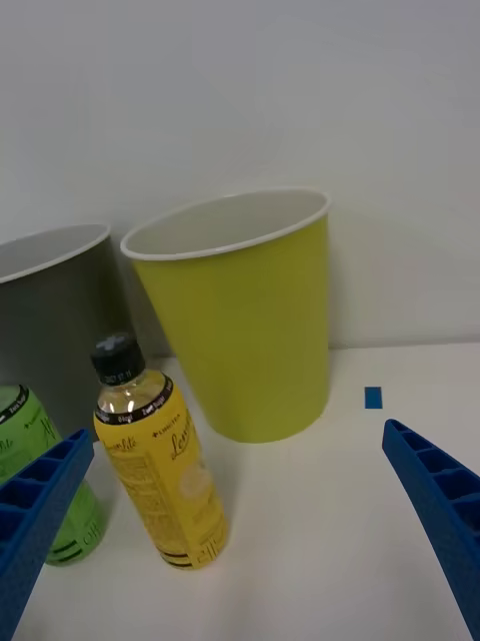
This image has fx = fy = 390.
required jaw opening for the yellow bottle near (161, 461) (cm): 6.0
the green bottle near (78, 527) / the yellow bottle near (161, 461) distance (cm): 14.6
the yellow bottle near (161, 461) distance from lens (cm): 26.1
